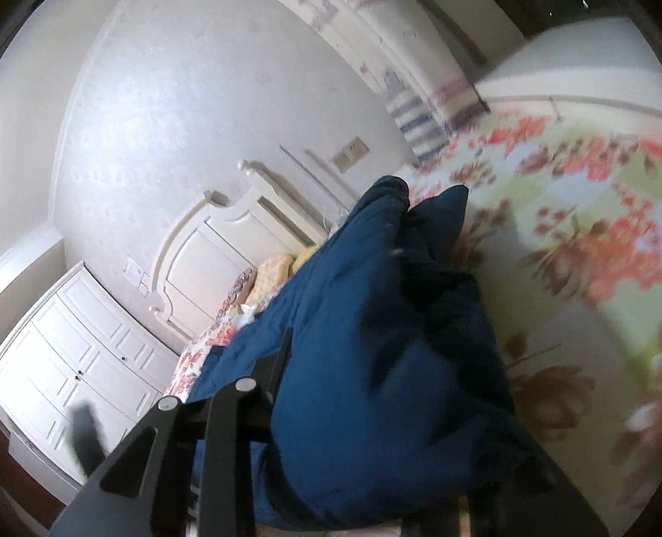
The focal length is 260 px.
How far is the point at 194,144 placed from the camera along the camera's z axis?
1173 mm

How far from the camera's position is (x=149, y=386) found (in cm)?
177.3

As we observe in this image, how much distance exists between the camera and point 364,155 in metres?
1.156

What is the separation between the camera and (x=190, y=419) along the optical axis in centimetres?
6.2

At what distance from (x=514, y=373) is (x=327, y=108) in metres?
1.234

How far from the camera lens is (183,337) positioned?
1.936 m

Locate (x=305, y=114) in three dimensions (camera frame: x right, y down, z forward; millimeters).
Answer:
(-118, -719, 1075)

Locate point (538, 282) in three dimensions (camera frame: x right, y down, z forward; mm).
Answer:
(147, 10, 143)

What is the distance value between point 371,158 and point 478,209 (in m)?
1.014

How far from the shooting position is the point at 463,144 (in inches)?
16.03

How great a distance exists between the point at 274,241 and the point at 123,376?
1.875 m

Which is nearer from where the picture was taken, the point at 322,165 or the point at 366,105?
the point at 366,105

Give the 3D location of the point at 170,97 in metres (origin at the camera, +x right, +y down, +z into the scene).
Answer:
(-0.885, -0.953, 1.021)

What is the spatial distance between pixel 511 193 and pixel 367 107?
103.9 cm

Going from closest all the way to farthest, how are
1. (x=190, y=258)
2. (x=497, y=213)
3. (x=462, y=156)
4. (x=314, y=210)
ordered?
(x=497, y=213) < (x=462, y=156) < (x=314, y=210) < (x=190, y=258)

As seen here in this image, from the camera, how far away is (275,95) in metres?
1.028

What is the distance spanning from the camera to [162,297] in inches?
67.97

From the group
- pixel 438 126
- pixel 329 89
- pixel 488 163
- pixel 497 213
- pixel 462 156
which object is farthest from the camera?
pixel 329 89

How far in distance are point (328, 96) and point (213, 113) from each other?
0.593 m

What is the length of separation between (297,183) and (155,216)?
100.4cm

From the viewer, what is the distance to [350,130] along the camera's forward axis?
110.0 centimetres

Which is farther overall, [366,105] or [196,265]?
[196,265]

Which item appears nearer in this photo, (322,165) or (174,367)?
(322,165)
